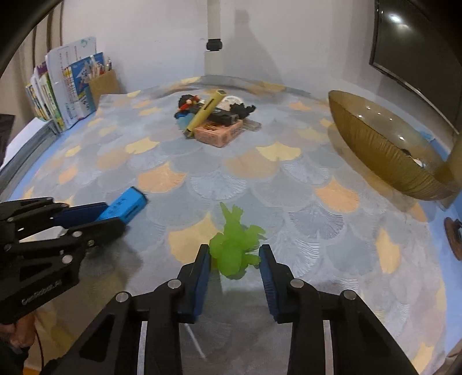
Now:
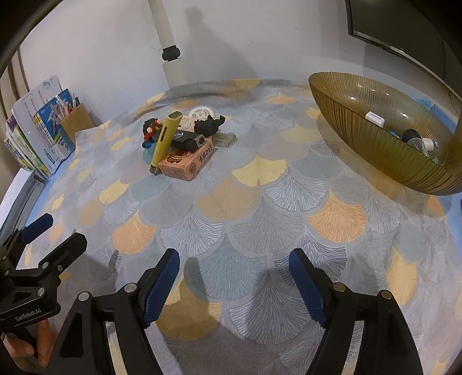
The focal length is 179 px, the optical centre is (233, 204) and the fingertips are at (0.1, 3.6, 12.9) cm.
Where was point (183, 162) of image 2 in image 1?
[218, 131]
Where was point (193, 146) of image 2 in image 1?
[227, 121]
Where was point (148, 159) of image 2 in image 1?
[182, 125]
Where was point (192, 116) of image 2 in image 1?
[225, 101]
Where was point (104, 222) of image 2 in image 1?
[129, 167]
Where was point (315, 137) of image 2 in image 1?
[324, 140]
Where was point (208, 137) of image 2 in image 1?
[240, 118]
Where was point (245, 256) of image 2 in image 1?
[264, 204]
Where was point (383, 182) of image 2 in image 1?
[375, 183]
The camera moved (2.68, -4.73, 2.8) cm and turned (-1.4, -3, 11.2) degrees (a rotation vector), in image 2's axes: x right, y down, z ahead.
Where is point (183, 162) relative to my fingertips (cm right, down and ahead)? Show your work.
In image 1: (218, 131)
Lens distortion: too large to triangulate
Estimated depth ≈ 17.7 cm
Right of the camera ≈ -5.2 cm
Down from the camera ≈ -4.4 cm
Offset = (right, down, depth) − fingertips = (-5.2, -4.4, 17.7) − (0.1, 3.6, 12.9) = (-5.3, -8.0, 4.8) cm
If I closed now, would that point be between the fingertips? no
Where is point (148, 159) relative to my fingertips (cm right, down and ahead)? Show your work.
In image 1: (182, 125)
Lens distortion: large, but it mostly cancels out here
Corrected for the turn = (182, 125) rotated by (1.4, 3, -11.2) degrees = (177, 132)
Parallax in x = 177 − 148 = 29 px
Pixels from centre = 177 − 233 = -56 px
Depth = (focal length × move right − pixels from centre × move ahead) / parallax = (179 × 2.68 − (-56) × 2.8) / 29 = (479.72 − (-156.8)) / 29 = 636.52 / 29 = 21.9 cm
Right of the camera ≈ -11.5 cm
Down from the camera ≈ -6.1 cm
Offset = (right, down, depth) − fingertips = (-11.5, -6.1, 21.9) − (0.1, 3.6, 12.9) = (-11.6, -9.7, 9.0) cm
If I closed now, would that point be between the fingertips? no
